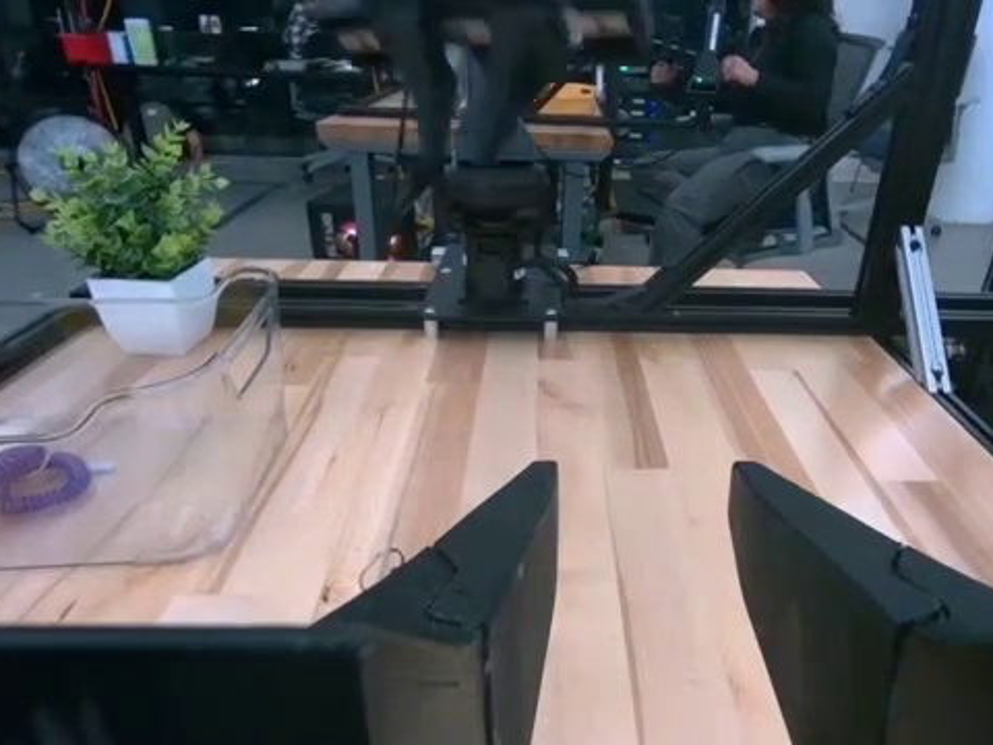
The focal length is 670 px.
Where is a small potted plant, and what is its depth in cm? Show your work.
Location: (135, 216)
Edge pixels: (118, 145), (174, 355)
Apparent span = sqrt((174 - 118)^2 + (355 - 145)^2) = 217 px
Real span: about 16.4 cm
Distance from the camera = focal length * real span / apparent span = 670 * 16.4 / 217 = 50.6 cm
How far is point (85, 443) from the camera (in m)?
0.35
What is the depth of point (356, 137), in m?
1.74
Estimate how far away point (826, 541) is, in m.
0.08
